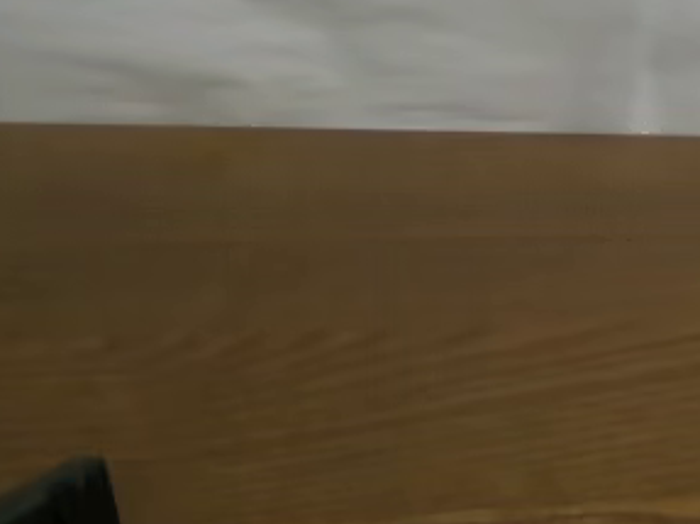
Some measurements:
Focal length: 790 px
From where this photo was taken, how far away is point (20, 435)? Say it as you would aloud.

three hundred sixty-one millimetres

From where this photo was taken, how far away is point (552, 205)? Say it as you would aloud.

five hundred thirty-five millimetres

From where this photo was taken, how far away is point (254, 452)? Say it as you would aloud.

three hundred forty-nine millimetres

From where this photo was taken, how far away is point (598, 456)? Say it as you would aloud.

three hundred thirty-nine millimetres

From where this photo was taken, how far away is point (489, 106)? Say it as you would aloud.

six hundred thirty-two millimetres

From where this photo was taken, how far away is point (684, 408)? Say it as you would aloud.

three hundred sixty-three millimetres

